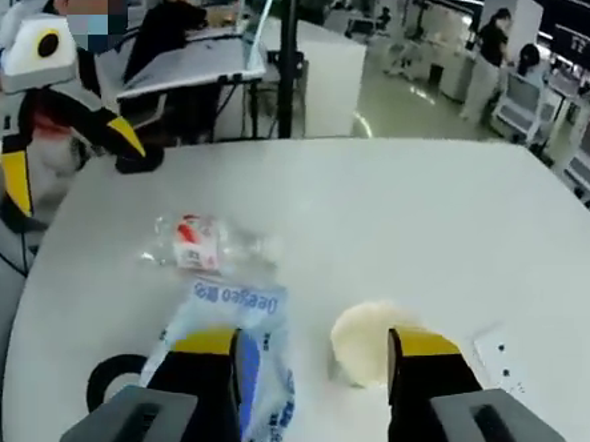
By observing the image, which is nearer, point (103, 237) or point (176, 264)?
point (176, 264)

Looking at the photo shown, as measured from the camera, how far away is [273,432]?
0.185 meters

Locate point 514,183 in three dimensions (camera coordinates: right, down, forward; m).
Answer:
(0.501, -0.078, 0.497)

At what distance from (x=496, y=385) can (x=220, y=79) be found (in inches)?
22.34

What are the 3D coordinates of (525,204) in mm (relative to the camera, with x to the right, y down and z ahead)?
(477, -26, 442)

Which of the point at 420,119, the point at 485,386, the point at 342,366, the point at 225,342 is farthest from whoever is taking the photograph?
the point at 420,119

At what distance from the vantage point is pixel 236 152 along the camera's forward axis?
19.87 inches

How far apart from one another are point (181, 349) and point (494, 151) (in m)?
0.805

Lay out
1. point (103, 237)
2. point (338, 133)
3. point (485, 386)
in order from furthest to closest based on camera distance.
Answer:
point (338, 133), point (103, 237), point (485, 386)

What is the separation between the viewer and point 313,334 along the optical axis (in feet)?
0.875

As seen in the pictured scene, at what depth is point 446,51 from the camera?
124.13 inches

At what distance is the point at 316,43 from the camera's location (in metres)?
1.563

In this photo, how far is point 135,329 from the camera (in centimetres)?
25.1

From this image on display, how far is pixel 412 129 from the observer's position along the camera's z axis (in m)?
2.394

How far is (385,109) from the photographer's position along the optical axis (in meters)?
2.696

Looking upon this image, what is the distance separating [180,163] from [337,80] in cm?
161.7

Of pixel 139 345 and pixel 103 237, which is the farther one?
pixel 103 237

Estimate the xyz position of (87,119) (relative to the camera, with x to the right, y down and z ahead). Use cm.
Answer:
(-18.9, -8.7, 19.0)

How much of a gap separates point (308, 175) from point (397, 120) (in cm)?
246.1

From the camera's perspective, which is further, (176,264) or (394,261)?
(394,261)

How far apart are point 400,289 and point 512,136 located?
8.595 ft

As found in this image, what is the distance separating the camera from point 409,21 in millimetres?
3799

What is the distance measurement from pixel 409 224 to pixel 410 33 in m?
5.208
